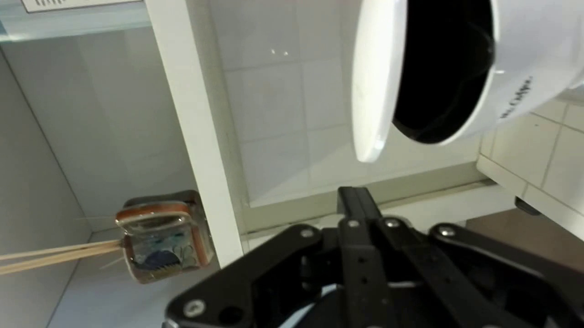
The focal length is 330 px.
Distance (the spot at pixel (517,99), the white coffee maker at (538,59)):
2 cm.
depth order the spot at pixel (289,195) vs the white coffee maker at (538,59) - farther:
The spot at pixel (289,195).
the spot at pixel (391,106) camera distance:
19 cm.
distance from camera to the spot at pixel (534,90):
20 cm.
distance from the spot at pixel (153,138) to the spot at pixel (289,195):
24 cm.
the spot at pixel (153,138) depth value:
48 cm.
